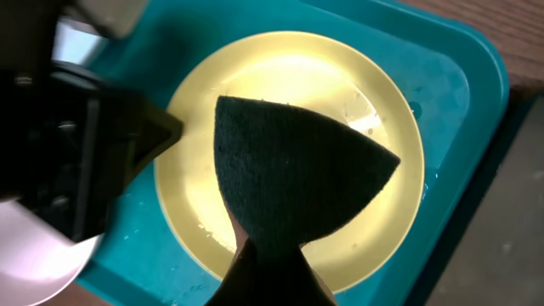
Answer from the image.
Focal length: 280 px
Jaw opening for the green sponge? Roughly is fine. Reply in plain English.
To fit around the green sponge, the fingers should spread 43 mm.

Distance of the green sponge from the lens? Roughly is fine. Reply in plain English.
The green sponge sits 80 mm from the camera.

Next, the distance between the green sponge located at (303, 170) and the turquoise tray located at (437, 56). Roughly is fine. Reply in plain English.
The direct distance between the green sponge located at (303, 170) and the turquoise tray located at (437, 56) works out to 164 mm.

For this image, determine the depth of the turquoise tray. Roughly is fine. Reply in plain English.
The estimated depth of the turquoise tray from the camera is 186 mm.

